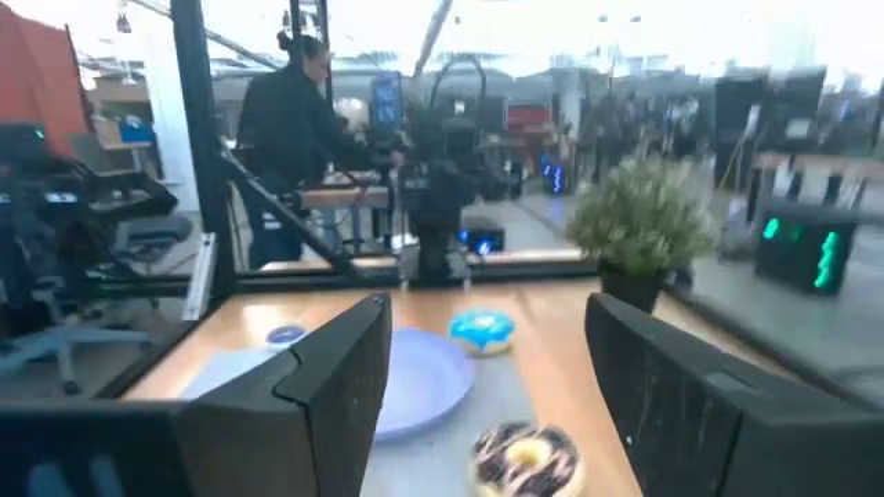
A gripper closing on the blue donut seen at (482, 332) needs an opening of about 3.1 inches.
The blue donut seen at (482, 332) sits 21.6 inches from the camera.
